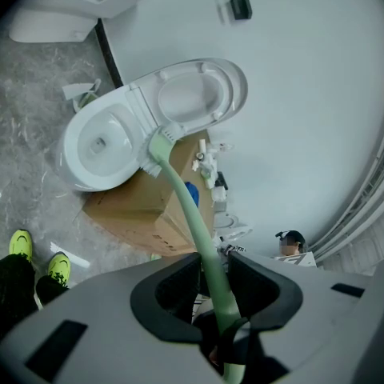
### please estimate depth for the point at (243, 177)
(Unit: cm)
The camera is 111 cm from the point at (243, 177).

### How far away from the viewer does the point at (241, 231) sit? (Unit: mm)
Close to 1648 mm.

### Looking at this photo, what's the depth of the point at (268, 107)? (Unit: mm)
Looks like 635 mm.

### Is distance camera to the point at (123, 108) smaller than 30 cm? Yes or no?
no

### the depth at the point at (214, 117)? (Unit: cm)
Looks like 61 cm.

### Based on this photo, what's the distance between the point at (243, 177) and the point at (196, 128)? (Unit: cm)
Straight line: 69 cm.

